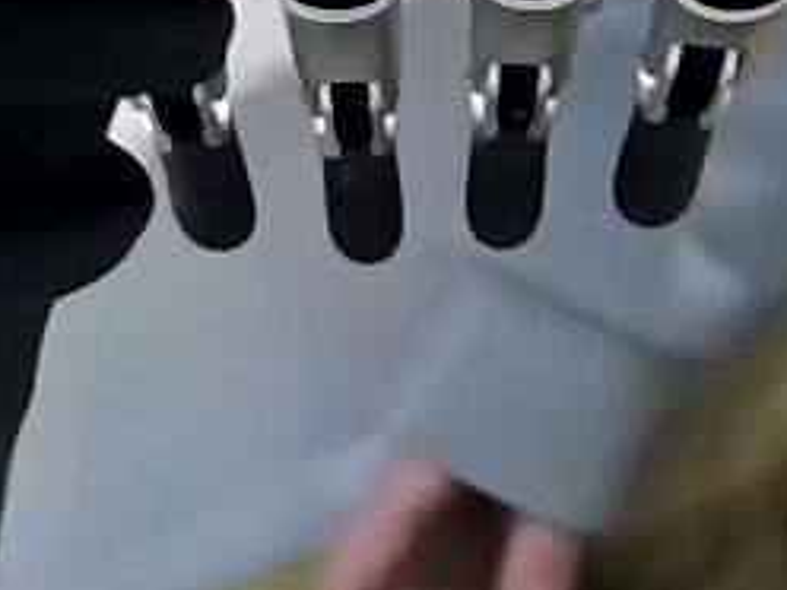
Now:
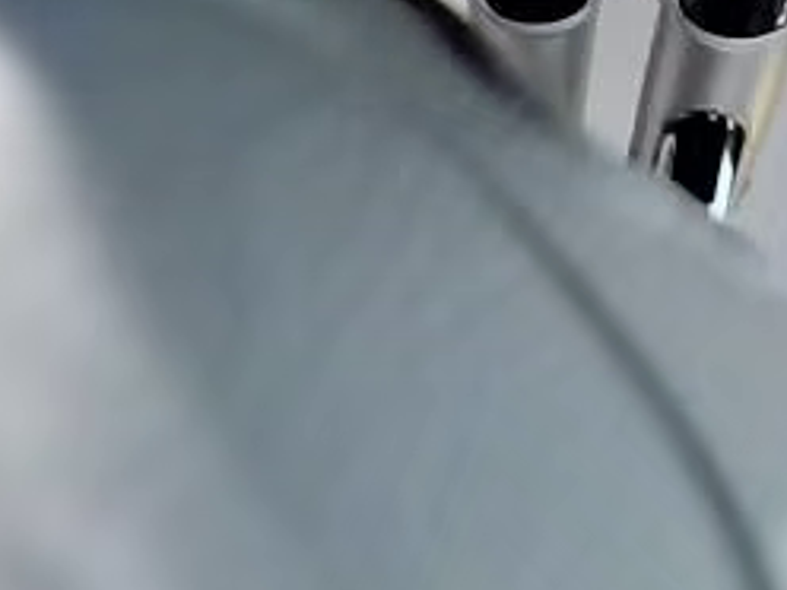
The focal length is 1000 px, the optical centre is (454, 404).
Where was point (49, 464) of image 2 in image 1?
out of view
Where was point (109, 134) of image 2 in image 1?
out of view
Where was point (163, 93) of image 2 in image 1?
out of view
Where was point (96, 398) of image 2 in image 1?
out of view
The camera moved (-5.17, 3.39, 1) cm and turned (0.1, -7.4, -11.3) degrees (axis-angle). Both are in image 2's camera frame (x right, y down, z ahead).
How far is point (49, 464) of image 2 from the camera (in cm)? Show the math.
Match in image 1: out of view, so can't triangulate
Depth ≈ 6.3 cm
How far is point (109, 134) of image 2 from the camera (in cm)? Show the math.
Match in image 1: out of view, so can't triangulate
Depth ≈ 6.6 cm
